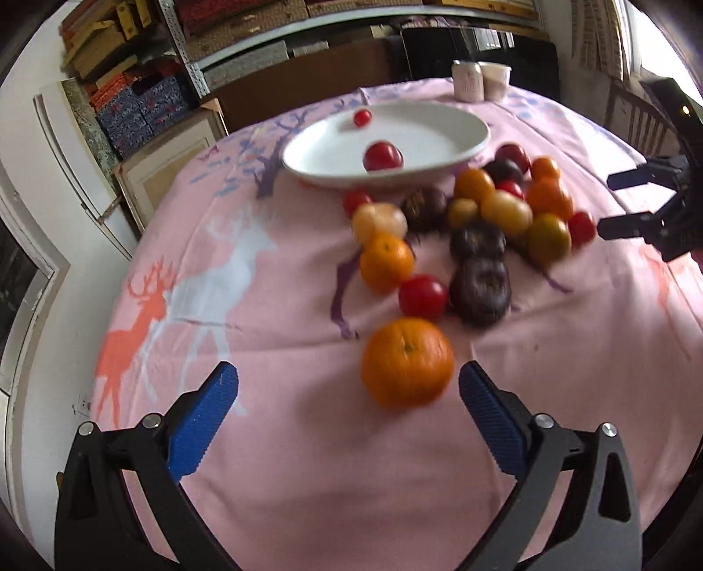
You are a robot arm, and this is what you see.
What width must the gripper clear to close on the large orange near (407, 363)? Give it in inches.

1.8 inches.

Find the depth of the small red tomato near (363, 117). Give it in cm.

34.9 centimeters.

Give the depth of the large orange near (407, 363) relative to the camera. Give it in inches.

4.4 inches.

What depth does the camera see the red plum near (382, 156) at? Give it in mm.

229 millimeters.

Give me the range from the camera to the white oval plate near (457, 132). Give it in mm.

290 millimeters.

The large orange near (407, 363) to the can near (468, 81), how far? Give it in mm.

551 millimeters.

